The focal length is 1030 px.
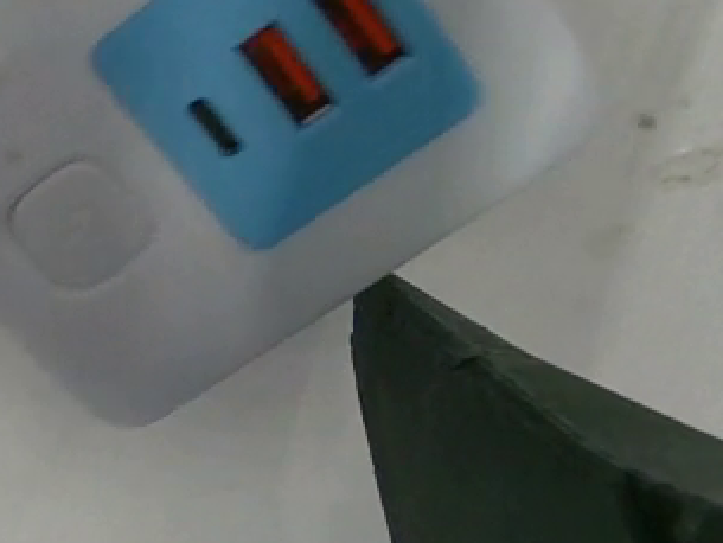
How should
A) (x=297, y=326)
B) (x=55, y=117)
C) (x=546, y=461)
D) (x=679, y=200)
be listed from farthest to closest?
(x=679, y=200), (x=297, y=326), (x=55, y=117), (x=546, y=461)

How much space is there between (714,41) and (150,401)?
9.6 centimetres

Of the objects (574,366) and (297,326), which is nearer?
(297,326)

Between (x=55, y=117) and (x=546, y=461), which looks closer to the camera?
(x=546, y=461)

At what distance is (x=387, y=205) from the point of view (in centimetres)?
12.8

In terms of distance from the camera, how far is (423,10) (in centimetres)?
11.7

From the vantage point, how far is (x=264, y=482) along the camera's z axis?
0.614 ft

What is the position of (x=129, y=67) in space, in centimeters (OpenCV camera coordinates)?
(-2.6, -2.3, 11.3)

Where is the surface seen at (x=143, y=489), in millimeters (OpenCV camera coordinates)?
(-39, 39, 183)

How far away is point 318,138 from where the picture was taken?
0.400 feet

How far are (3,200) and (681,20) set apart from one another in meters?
0.10

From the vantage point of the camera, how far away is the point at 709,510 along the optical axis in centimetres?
7.5

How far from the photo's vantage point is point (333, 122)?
0.12 metres

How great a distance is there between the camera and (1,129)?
0.11 m

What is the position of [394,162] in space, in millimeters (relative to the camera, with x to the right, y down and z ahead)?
(3, -13, 125)

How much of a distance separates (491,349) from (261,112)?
0.04m

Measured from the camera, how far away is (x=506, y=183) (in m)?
0.13

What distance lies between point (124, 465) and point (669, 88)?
0.11m

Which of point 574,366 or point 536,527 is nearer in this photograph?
point 536,527

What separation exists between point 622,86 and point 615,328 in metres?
0.04

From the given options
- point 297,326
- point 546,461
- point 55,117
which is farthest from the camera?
point 297,326

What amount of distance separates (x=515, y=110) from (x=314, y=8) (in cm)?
2.7

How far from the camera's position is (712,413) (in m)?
0.20
